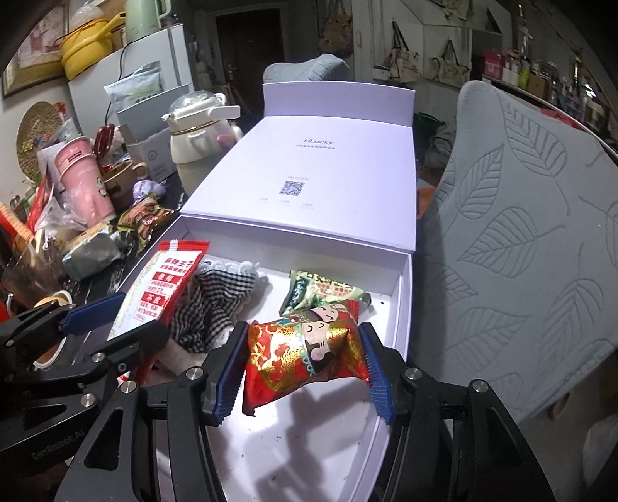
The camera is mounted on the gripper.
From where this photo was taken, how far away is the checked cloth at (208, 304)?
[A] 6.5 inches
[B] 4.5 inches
[A] 6.5 inches

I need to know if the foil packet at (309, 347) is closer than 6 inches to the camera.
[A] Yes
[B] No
[A] Yes

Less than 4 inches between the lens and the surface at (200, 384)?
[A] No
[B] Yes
[B] Yes

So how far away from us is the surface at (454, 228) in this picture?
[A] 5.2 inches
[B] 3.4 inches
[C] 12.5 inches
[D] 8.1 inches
[C] 12.5 inches

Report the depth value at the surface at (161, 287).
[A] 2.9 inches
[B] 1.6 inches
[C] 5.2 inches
[C] 5.2 inches

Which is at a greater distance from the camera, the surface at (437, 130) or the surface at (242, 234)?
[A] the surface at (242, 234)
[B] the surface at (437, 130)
[B] the surface at (437, 130)

